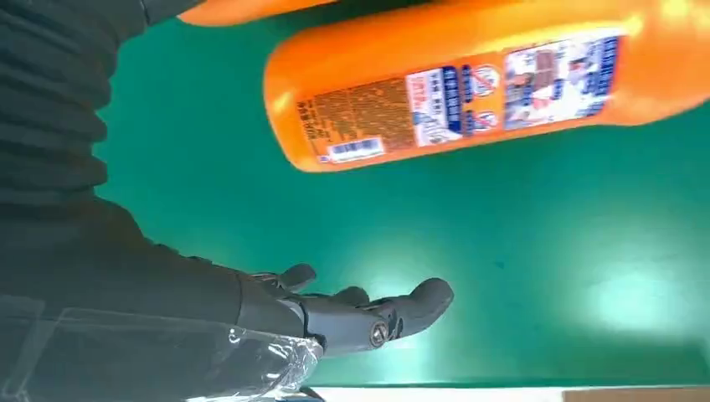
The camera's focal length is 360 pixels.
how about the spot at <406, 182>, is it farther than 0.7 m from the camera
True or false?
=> False
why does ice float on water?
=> Ice is less dense than liquid water.
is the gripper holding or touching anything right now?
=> No, the black robotic hand looks empty.
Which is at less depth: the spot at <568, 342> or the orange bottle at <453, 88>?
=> orange bottle at <453, 88>
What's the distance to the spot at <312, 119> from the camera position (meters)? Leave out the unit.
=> 0.20
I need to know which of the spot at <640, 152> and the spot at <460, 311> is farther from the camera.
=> spot at <460, 311>
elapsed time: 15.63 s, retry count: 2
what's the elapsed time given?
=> 15.63 s
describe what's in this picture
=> A black robotic hand with clear tape around it reaches over a green surface, with an orange labelled bottle lying nearby and part of another orange object at the top edge.
